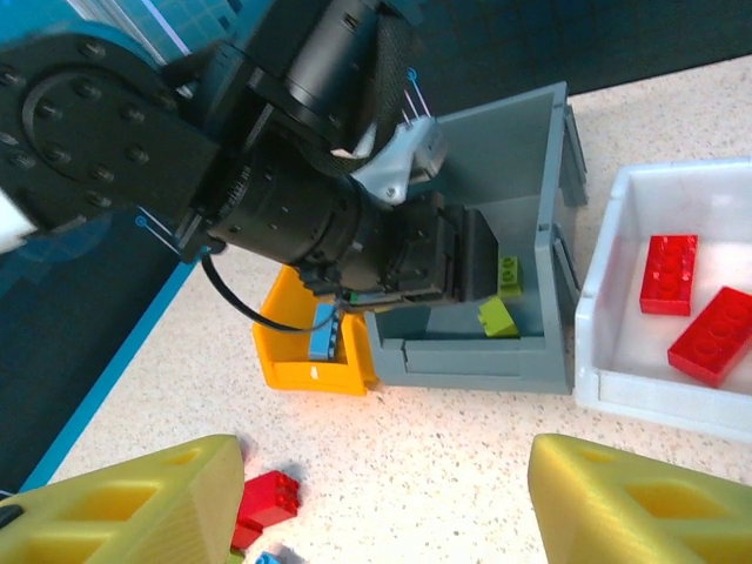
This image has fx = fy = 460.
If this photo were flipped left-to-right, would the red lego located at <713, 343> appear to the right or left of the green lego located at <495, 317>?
left
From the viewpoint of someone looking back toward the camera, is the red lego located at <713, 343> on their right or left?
left
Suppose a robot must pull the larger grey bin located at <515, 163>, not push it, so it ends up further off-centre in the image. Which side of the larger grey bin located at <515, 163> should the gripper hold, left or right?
right
